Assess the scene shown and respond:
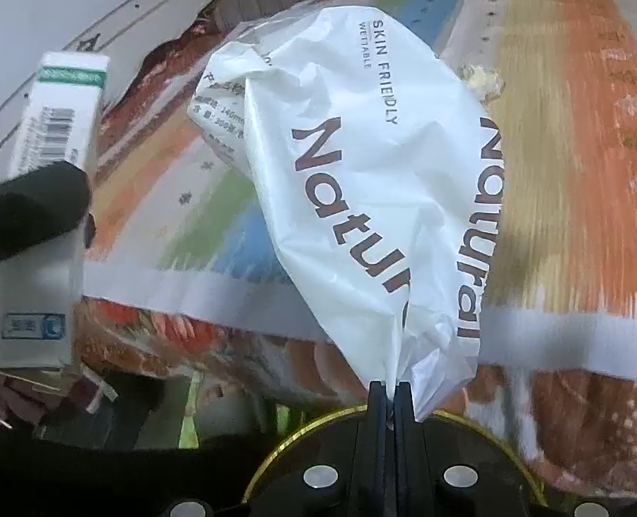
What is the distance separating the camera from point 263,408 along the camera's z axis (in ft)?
2.04

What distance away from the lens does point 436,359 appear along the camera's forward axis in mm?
119

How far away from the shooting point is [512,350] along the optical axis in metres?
0.25

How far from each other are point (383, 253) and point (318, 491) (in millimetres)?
70

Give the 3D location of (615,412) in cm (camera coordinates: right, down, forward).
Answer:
(18.7, 9.8, 20.8)

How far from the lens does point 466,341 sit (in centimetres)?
12.2

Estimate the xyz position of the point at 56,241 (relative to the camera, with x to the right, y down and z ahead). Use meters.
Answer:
(-0.068, -0.006, 0.095)

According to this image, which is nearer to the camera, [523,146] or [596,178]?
[596,178]

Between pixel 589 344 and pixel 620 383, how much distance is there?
0.03 m

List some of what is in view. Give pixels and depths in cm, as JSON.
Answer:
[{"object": "white plastic wipes bag", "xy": [370, 167], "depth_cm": 12.1}]

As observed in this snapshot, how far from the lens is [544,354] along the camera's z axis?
0.24 m

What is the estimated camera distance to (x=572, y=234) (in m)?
0.28

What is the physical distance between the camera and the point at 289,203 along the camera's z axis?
12.2cm

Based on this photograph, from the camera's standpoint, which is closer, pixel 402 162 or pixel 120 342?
pixel 402 162

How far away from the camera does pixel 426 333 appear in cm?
11.9

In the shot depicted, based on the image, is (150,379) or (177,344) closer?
(177,344)

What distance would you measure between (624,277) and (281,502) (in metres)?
0.28

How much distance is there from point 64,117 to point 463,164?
0.12m
